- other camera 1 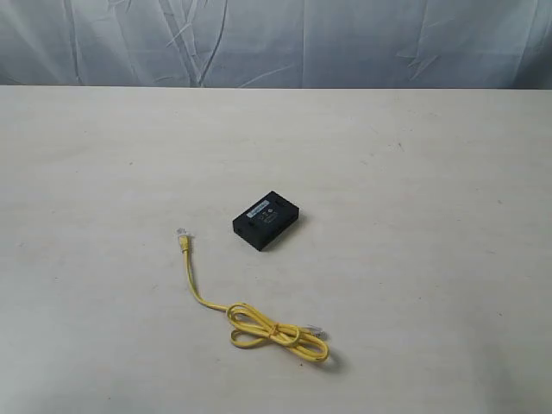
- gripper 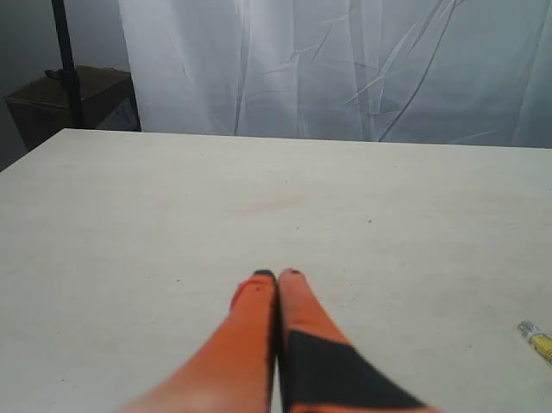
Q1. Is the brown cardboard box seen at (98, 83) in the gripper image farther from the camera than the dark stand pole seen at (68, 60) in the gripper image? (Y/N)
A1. Y

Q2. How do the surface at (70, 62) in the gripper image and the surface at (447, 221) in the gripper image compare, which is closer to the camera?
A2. the surface at (447, 221) in the gripper image

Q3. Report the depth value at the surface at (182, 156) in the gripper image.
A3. about 0.650 metres

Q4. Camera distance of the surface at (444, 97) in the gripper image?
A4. about 0.811 metres

